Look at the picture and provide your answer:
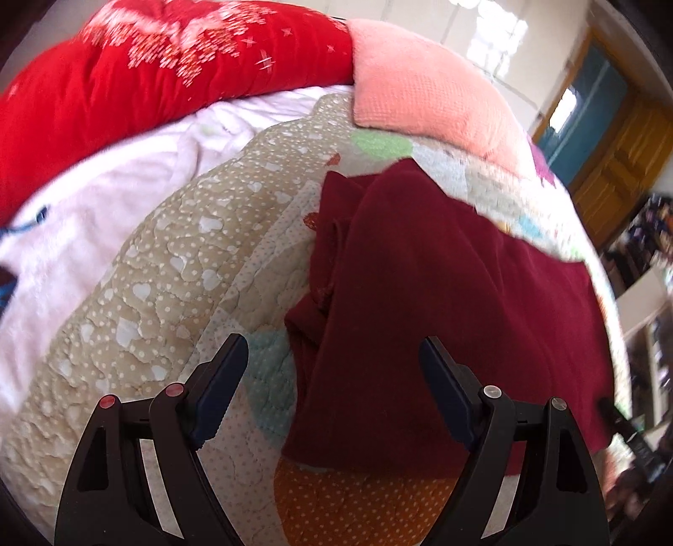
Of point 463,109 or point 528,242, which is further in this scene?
point 463,109

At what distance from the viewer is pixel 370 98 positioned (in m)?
0.303

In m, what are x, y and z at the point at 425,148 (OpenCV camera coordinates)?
(0.138, -0.188, 0.334)

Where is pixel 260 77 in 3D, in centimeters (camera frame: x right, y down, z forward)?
(-10.8, -29.8, 29.5)

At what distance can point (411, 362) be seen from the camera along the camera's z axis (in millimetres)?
123

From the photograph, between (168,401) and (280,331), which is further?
(280,331)

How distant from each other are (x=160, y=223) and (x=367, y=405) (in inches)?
7.13

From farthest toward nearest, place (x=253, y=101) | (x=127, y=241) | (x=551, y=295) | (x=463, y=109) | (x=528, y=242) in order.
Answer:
(x=253, y=101) > (x=463, y=109) > (x=528, y=242) > (x=551, y=295) > (x=127, y=241)

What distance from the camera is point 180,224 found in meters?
0.164

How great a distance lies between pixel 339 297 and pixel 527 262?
0.211 meters

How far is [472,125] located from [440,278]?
13.70 inches

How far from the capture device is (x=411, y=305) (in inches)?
5.41

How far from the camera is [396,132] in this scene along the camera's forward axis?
0.339 m

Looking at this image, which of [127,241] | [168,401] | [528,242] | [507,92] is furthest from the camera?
[507,92]

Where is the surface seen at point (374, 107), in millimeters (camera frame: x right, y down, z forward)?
(59, -234, 305)

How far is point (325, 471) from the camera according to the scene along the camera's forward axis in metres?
0.104

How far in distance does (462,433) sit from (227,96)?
1.423 feet

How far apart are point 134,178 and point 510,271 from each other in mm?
375

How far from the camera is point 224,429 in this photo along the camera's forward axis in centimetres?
10.6

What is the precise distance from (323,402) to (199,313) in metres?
0.087

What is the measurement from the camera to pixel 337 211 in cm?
18.6

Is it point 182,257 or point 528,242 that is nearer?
point 182,257

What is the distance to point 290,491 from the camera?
94 mm
